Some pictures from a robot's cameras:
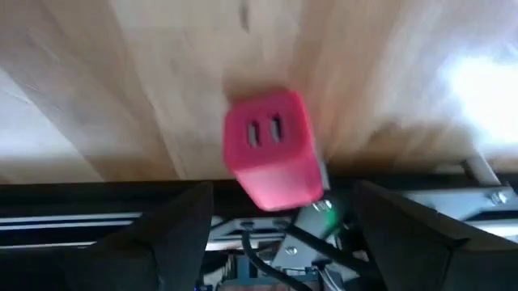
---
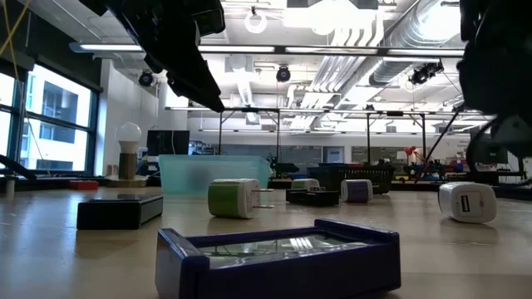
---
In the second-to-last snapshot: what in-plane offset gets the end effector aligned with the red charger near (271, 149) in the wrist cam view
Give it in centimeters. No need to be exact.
left 1 cm, then up 2 cm
